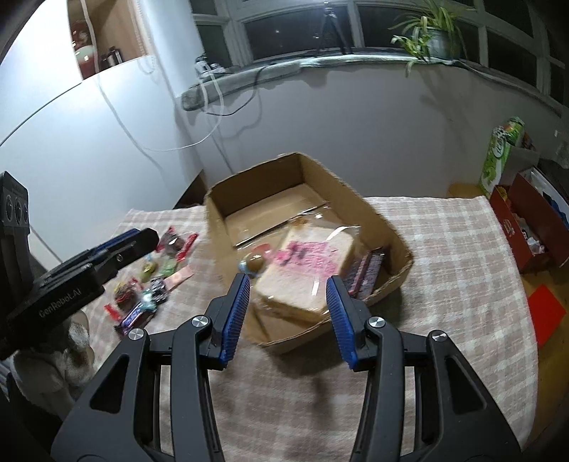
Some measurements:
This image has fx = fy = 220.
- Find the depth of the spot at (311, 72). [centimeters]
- 50.7 cm.
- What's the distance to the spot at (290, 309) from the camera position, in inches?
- 8.0 in.
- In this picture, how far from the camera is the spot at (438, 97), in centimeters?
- 45.1 cm.
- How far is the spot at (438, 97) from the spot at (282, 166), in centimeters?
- 54.6 cm.
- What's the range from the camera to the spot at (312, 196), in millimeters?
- 351 mm.
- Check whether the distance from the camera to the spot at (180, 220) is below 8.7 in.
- No.
